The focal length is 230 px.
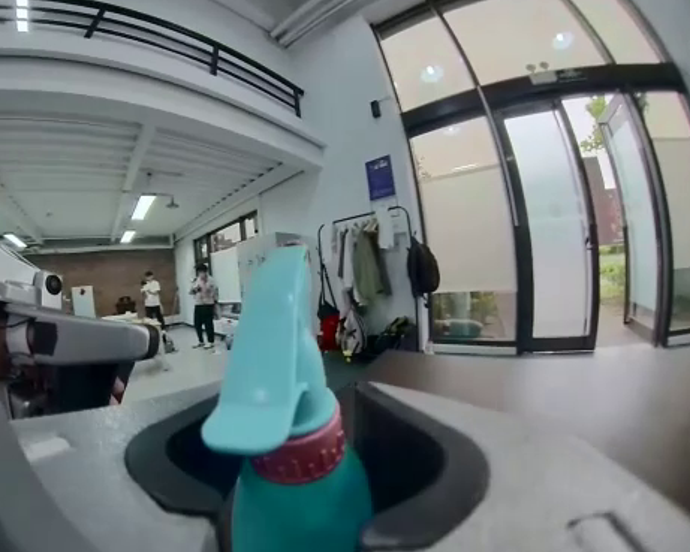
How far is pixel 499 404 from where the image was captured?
0.356 meters

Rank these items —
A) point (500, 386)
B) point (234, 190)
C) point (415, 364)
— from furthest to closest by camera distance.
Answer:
1. point (234, 190)
2. point (415, 364)
3. point (500, 386)

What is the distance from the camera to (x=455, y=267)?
229.3 centimetres

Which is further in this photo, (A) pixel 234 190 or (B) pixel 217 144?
(A) pixel 234 190

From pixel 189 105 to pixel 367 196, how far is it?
6.132ft

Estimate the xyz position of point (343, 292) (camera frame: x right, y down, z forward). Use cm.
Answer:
(-1.3, 16.6, 227.3)

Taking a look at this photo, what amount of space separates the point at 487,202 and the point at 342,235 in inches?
58.23

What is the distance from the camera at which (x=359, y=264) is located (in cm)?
197.3

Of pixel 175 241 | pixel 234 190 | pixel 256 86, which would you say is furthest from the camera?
pixel 175 241

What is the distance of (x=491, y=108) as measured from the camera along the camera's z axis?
1814 millimetres

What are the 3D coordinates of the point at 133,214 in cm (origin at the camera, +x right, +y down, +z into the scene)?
(-309.4, -92.6, 244.1)

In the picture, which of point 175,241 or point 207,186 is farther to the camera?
point 175,241

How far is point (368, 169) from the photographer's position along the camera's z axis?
2319 mm

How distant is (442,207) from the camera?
2291 millimetres

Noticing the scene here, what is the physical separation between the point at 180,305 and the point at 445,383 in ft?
20.580

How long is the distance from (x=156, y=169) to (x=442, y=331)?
3952 millimetres

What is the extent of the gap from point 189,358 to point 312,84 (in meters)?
4.693

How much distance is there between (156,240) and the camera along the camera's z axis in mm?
4414

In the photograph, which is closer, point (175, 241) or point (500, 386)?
point (500, 386)

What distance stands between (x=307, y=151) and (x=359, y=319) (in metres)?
1.959

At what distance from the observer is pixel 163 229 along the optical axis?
14.542 ft

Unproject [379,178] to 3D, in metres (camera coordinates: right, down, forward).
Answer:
(0.377, -1.009, 2.276)

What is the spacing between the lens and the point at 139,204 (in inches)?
87.16
